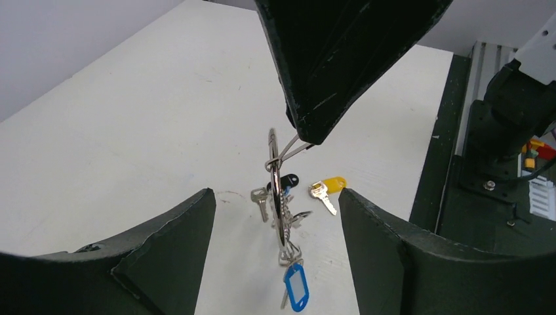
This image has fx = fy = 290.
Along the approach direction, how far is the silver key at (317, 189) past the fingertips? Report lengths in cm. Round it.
About 14 centimetres

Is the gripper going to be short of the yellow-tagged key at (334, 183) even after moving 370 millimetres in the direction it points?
No

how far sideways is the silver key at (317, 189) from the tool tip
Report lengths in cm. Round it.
5 centimetres right

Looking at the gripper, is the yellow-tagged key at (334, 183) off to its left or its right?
Right

